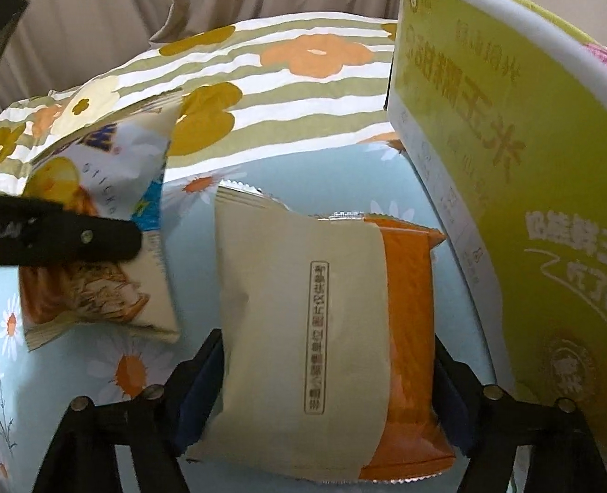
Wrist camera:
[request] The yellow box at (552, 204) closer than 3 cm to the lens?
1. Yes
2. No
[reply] 2
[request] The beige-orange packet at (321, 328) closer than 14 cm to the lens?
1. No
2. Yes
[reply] 2
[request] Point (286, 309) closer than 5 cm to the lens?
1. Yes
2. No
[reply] 2
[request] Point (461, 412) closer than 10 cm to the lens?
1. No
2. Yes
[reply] 2
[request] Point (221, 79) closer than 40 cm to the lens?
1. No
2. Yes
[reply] 1
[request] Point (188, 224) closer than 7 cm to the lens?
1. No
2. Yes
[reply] 1
